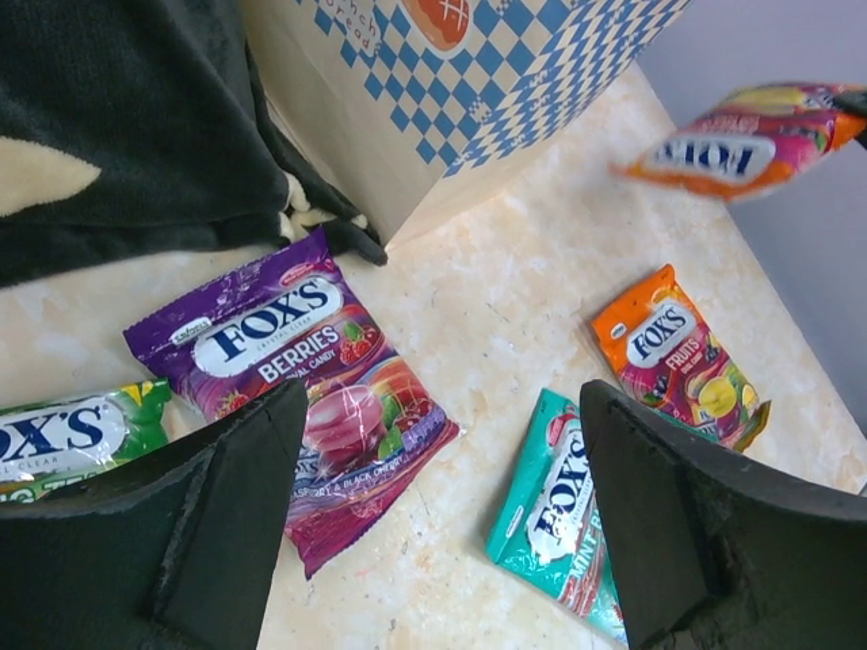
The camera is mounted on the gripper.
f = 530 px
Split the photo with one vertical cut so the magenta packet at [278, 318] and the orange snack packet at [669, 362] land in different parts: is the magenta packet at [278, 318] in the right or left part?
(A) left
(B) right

A

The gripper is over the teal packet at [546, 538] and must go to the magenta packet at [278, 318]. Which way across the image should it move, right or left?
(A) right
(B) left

B

